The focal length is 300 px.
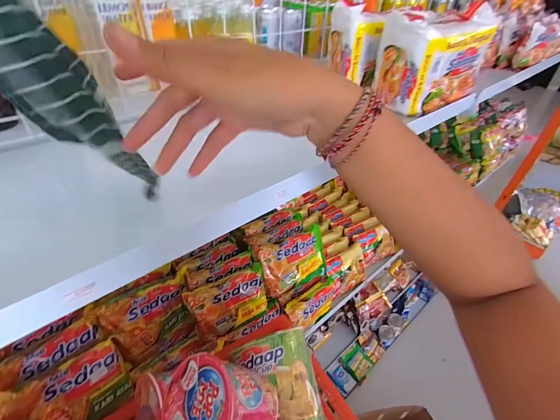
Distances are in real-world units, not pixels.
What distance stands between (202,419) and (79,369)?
0.233 m

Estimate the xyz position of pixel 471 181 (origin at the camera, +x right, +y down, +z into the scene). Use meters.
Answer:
(0.663, -0.097, 1.037)

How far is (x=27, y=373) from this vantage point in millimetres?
378

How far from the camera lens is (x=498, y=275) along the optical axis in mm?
234

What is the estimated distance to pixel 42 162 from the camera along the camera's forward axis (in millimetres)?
536

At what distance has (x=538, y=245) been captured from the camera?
1.948 metres

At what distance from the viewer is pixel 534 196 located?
2117 mm

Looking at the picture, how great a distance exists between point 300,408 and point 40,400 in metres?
0.325

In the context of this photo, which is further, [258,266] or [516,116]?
[516,116]

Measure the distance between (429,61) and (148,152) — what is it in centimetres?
42.3

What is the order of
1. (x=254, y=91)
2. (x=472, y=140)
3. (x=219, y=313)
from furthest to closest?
1. (x=472, y=140)
2. (x=219, y=313)
3. (x=254, y=91)

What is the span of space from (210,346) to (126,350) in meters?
0.128

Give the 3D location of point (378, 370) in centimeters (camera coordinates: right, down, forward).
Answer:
(49.4, 81.2, 146.0)

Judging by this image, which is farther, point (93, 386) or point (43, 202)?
point (43, 202)

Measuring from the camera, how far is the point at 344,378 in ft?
4.006

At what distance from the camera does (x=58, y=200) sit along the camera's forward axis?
56.3 centimetres

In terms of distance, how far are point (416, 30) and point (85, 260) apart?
0.704 metres

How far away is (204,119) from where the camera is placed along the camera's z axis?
0.239m

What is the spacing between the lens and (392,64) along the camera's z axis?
1.600 ft

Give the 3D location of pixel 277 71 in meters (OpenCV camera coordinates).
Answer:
(-0.001, -0.080, 0.177)

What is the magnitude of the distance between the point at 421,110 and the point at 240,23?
435mm

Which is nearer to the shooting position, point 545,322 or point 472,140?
point 545,322

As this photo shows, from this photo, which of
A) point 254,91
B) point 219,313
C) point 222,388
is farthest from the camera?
point 219,313
